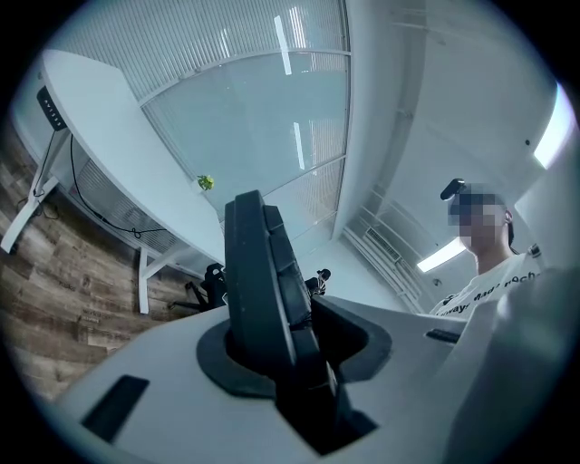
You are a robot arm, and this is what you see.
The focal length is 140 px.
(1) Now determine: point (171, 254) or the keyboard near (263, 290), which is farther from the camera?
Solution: point (171, 254)
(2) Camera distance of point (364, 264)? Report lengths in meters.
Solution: 3.023
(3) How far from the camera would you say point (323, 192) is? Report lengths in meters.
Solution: 1.799
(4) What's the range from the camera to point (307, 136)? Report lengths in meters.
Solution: 1.077
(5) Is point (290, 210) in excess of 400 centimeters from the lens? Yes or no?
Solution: no
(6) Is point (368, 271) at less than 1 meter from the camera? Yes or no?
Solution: no
